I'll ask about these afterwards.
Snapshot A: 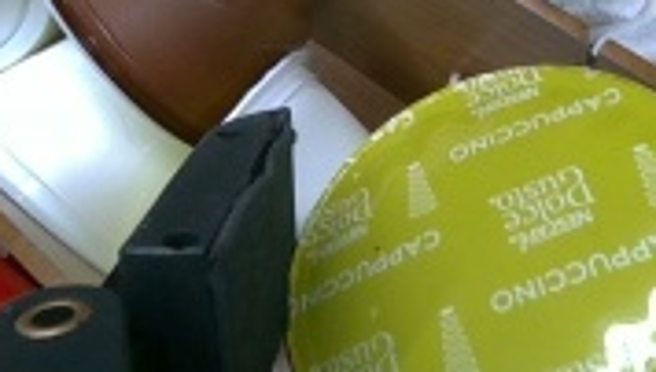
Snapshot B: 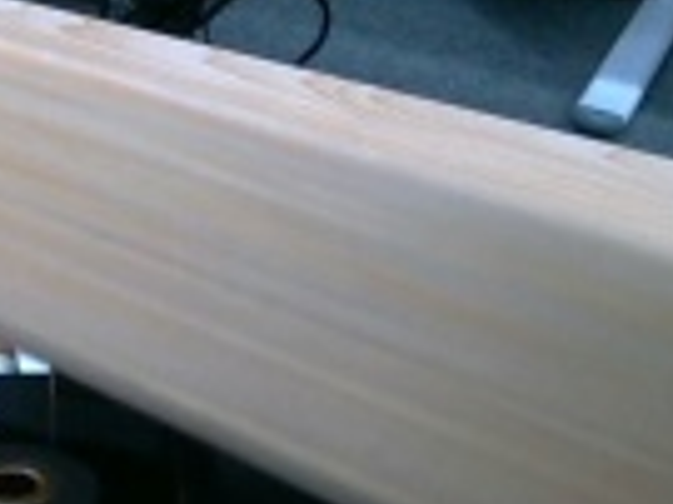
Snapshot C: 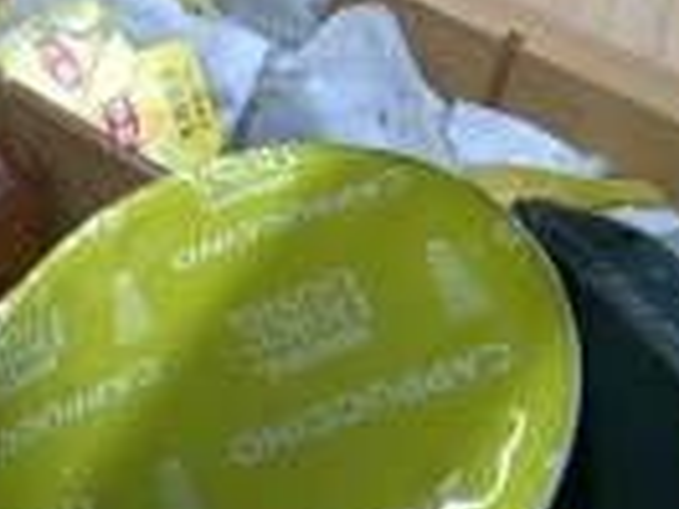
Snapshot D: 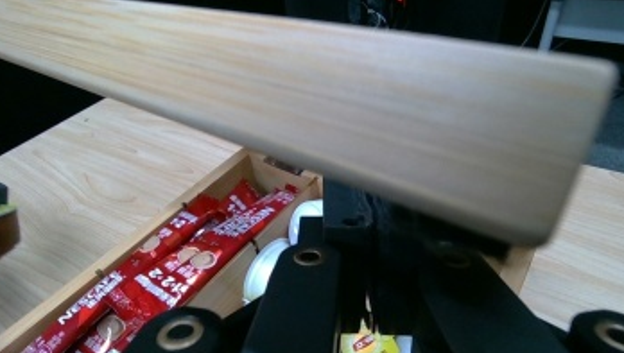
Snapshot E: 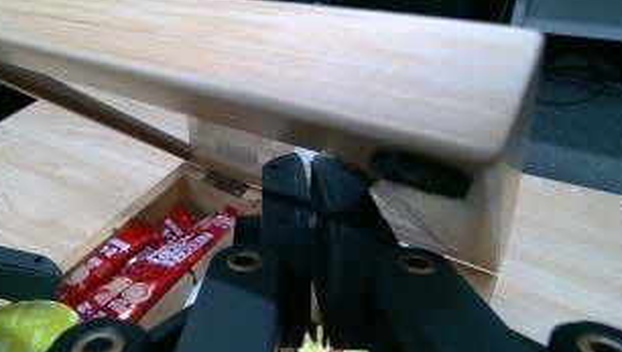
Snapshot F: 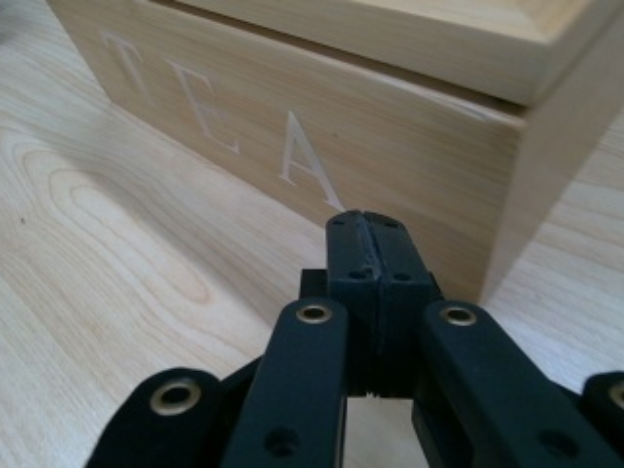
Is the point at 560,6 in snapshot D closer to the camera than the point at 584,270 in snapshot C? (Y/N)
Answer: N
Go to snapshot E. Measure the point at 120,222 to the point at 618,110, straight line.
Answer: 72.4 in
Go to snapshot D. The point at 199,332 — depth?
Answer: 2.3 in
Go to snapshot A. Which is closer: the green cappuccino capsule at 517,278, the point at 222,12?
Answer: the green cappuccino capsule at 517,278
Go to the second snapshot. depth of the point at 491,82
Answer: 66.9 in
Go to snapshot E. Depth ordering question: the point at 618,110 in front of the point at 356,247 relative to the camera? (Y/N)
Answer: N
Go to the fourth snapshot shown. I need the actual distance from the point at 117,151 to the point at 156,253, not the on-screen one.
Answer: 11.7 in
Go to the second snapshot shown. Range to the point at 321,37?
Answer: 69.5 in
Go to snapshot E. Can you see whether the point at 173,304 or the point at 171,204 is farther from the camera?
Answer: the point at 171,204
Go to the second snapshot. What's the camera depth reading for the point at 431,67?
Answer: 67.8 in
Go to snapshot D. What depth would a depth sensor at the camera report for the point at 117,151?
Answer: 19.5 in
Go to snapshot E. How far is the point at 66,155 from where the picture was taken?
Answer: 19.1 in
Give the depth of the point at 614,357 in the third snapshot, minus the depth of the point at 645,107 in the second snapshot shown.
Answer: -62.2 in
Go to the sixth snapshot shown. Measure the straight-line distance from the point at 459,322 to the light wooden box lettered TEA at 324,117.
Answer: 2.6 in
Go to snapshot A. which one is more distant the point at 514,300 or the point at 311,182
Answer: the point at 311,182
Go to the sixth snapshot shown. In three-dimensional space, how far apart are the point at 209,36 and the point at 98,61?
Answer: 4.7 in
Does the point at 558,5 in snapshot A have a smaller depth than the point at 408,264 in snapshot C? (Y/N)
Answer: N
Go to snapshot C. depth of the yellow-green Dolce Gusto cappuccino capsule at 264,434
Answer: 2.9 in
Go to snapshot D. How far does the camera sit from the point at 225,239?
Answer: 9.8 in
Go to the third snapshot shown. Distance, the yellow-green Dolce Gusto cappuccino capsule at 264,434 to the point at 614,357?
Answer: 1.0 in
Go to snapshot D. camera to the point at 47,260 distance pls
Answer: 14.4 in
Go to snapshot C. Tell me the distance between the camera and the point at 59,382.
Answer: 3.1 in
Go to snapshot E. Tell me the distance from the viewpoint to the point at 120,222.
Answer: 11.3 in
